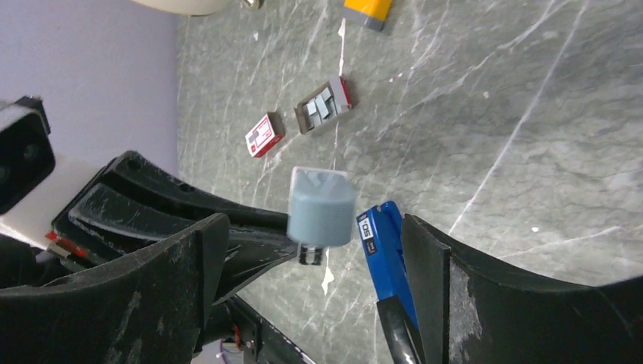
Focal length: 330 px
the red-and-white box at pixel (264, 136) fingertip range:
32.9 centimetres
